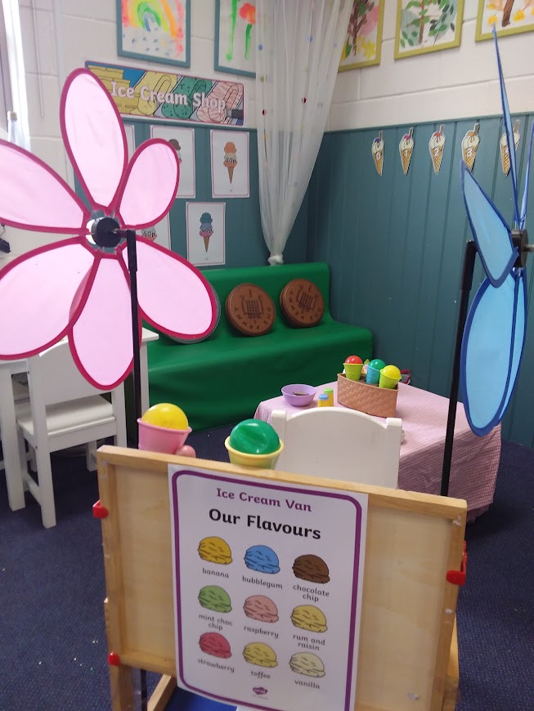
* **nearest to cam (the red easel clamp seen at 460,573|the price card with ice cream cone seen at 230,163):** red easel clamp
* **breadth of the red easel clamp seen at 460,573 (feet):** 0.1
* **the price card with ice cream cone seen at 230,163 vs the red easel clamp seen at 460,573 bigger:** price card with ice cream cone
* **the yellow plastic ice cream cup seen at 253,458 depth (from camera) (feet):** 4.2
* **the price card with ice cream cone seen at 230,163 / the yellow plastic ice cream cup seen at 253,458 distance (feet):** 8.4
